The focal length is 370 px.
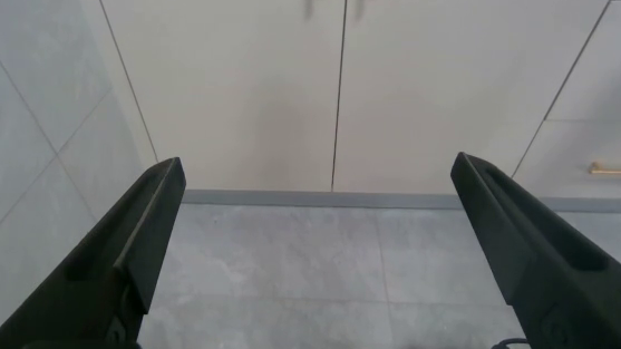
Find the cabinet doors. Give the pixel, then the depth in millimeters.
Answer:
[339, 79], 708 millimeters

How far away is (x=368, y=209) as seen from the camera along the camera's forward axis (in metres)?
1.032

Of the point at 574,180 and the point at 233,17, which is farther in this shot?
the point at 574,180

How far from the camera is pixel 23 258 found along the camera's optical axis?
0.464m

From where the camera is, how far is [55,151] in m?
0.529

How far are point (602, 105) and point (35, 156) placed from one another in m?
1.027

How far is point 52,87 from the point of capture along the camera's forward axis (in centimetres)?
52.6

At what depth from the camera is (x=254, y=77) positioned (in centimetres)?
69.9

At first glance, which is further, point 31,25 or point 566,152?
point 566,152

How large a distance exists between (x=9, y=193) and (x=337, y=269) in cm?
67.5

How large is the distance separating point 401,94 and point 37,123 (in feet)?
2.041

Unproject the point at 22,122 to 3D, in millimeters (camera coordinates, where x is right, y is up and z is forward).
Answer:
(-387, 71, 466)

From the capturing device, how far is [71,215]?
570 mm

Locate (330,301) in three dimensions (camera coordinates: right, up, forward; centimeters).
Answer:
(4.6, -29.5, 83.3)

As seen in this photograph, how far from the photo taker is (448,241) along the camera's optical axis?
37.93 inches

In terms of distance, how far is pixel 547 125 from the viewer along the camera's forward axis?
0.790m

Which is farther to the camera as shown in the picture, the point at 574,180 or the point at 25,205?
the point at 574,180

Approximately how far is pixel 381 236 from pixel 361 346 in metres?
0.298
